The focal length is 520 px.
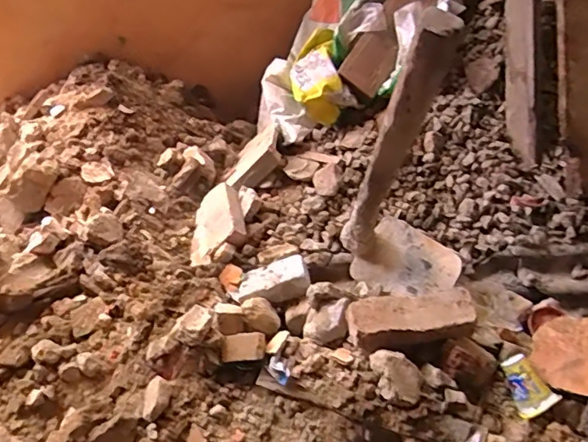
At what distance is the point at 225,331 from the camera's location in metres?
0.92

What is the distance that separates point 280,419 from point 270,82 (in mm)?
791

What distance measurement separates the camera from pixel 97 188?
1170 mm

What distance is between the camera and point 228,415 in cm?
86.7

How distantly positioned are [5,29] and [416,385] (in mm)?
1447

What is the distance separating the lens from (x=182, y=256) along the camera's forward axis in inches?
44.53

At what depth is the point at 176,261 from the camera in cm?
110.7

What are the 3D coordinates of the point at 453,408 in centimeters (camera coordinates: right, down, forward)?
(24.7, 29.2, 80.2)

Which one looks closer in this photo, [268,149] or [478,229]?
[478,229]

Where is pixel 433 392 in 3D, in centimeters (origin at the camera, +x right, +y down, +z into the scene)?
(22.1, 27.2, 81.9)

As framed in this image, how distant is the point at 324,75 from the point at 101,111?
0.56 m

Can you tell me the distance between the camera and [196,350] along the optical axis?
89.6 centimetres

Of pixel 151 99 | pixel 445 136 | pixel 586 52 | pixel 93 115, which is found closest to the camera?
pixel 586 52

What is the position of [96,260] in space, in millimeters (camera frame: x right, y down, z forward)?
(-396, 79, 1039)

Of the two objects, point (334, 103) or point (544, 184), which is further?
point (334, 103)

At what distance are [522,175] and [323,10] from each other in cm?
76.4

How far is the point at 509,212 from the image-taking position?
104.3 cm

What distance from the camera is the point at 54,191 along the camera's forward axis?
3.886 feet

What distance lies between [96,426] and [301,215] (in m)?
0.56

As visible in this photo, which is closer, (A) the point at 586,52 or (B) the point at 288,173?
(A) the point at 586,52

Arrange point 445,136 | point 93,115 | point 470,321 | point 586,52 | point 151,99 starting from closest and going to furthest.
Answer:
1. point 470,321
2. point 586,52
3. point 445,136
4. point 93,115
5. point 151,99

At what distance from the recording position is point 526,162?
42.78 inches

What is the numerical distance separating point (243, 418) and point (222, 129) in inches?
34.30
